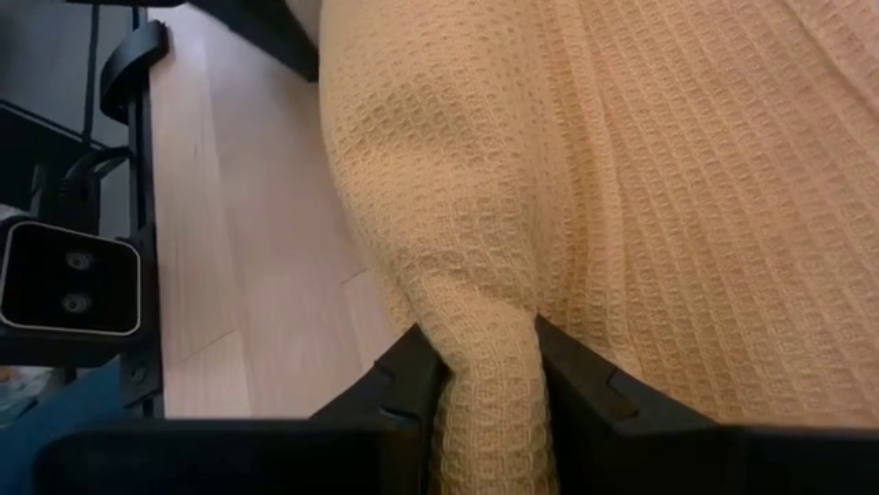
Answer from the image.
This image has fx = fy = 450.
Q1. Tell me how far the end effector's fingertips are from the waffle-weave cloth near (486, 370). Report lengths in centimeters.
A1. 3.1

